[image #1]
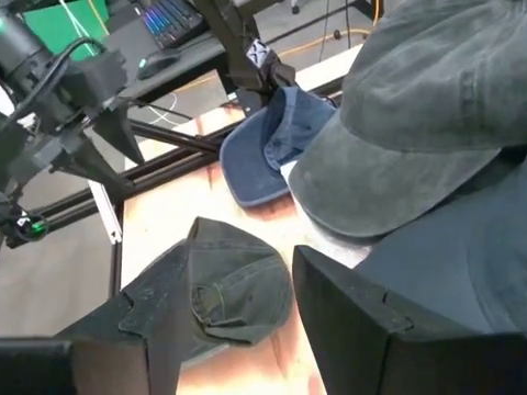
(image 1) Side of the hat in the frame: right.
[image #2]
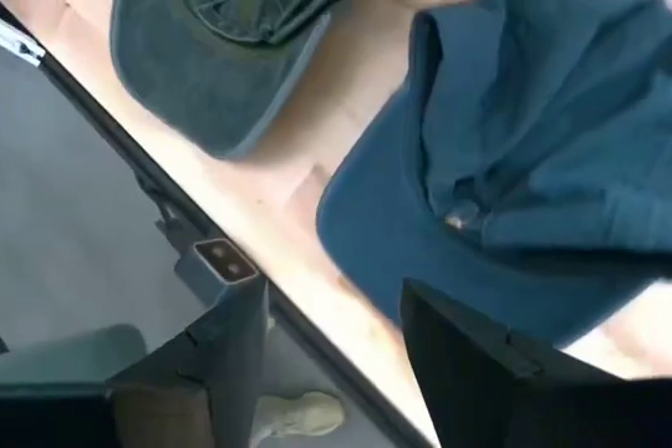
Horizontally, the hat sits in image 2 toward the left.
